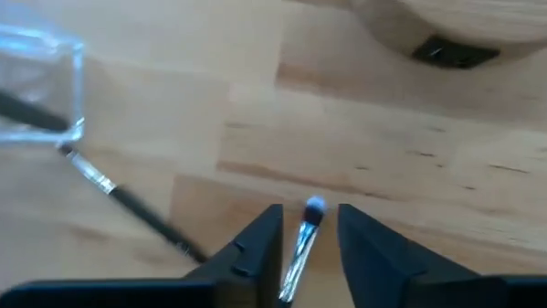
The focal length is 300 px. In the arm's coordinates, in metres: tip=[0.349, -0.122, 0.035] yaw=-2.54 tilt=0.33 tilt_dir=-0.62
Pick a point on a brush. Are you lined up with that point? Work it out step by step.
Brush: pixel (301, 245)
Going straight down, the gripper lands at: (318, 196)
Offset right in the picture: about -0.008 m
Offset up in the picture: about -0.025 m
Picture right, in the arm's axes = (cos(yaw), sin(yaw)) = (cos(-2.54), sin(-2.54)) = (-0.824, -0.566)
Picture up, in the arm's axes = (-sin(yaw), cos(yaw)) = (0.566, -0.824)
Move = offset right * picture right + offset up * picture up = -0.008 * (-0.824, -0.566) + (-0.025) * (0.566, -0.824) = (-0.008, 0.025) m
Target = tip + move = (0.349, -0.122) + (-0.008, 0.025) = (0.341, -0.097) m
Length of the move = sqrt((-0.008)^2 + 0.025^2) = 0.026 m
Lined up (within 0.02 m)? 0.026 >= 0.02, so no
